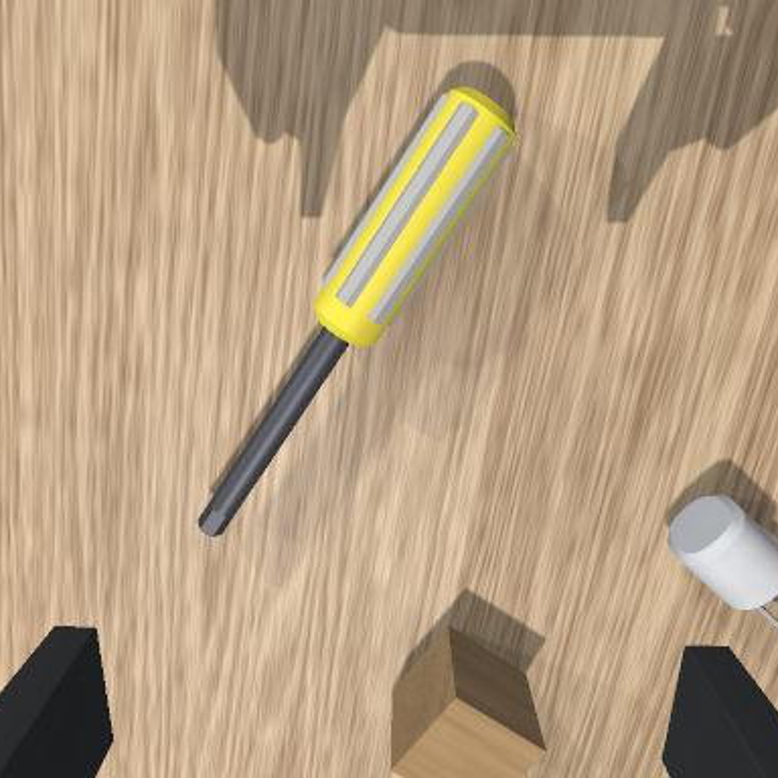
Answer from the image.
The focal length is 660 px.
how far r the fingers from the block 0.139 m
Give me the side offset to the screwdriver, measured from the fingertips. 0.003 m to the left
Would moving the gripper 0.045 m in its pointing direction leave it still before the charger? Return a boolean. true
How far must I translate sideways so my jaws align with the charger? 0.107 m to the right
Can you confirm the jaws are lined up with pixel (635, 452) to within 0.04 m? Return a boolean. false
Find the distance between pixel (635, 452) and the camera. 0.227 m
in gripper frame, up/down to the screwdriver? 0.045 m up
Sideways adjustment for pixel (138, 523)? 0.093 m to the left
